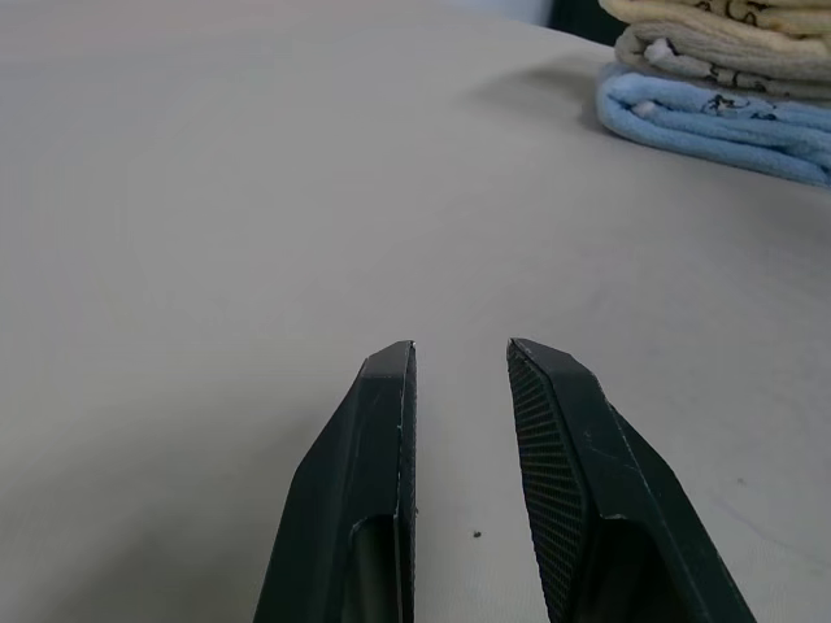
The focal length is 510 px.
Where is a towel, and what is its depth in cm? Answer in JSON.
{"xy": [748, 133], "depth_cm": 33.4}
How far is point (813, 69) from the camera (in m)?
0.32
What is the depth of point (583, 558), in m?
0.06
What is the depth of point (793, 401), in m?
0.17
